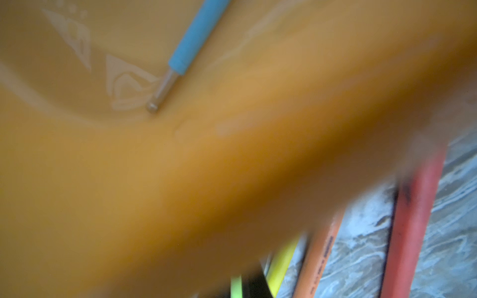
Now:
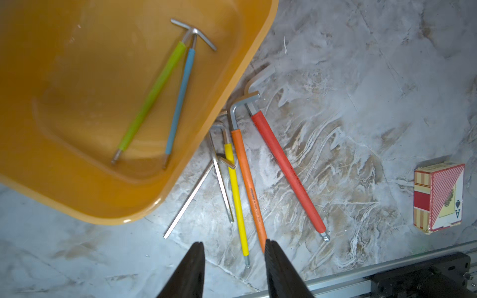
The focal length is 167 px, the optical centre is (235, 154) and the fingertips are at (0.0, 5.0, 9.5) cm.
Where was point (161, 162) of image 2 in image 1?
[153, 90]
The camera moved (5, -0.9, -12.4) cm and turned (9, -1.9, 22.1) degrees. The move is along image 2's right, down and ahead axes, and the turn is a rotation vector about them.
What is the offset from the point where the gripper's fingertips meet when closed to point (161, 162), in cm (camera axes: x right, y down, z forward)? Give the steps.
In image 1: (153, 90)
Lens distortion: small
With the camera's turn undone = (153, 90) rotated by (-9, 1.9, -22.1) degrees = (150, 151)
Disparity in x = 150 - 161 = -11 px
Pixels from centre = 150 - 235 = -85 px
Depth = (focal length * move right - pixels from centre * move ahead) / disparity = (167 * 5 - (-85) * (-12.4)) / (-11) = (835 - 1054) / (-11) = -219 / (-11) = 19.9 cm
Right of the camera = (x - centre x) * depth / focal length = (161 - 235) * 19.9 / 167 = -8.8 cm
Down from the camera = (y - centre y) * depth / focal length = (162 - 154) * 19.9 / 167 = 1.0 cm
Offset = (right, down, depth) - fingertips = (-8.8, 1.0, 19.9) - (0.0, 5.0, 9.5) = (-8.8, -4.0, 10.4) cm
Between the fingers? no
